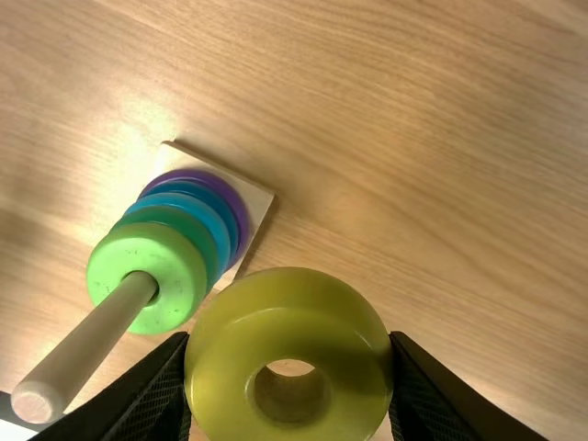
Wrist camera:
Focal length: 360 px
Is the bare peg at pixel (91,333) further away from the camera than the point at (433,80)? -> no
i need the depth for the point at (266,204)
Answer in mm. A rough figure will do. -> about 248 millimeters
What's the distance to the point at (210,197) from the camera position? Answer in mm. A rough figure will do. -> about 209 millimeters
What's the distance from my viewpoint to the point at (379,24)? Answer in mm. A rough figure will do. -> about 231 millimeters
Depth reading at the point at (163,314)? Answer in mm. A rough figure will do. -> about 161 millimeters
Check: the point at (132,331) nearer than 300 millimeters to camera? -> yes
does the camera sit more than 200 millimeters from the point at (126,220) -> no
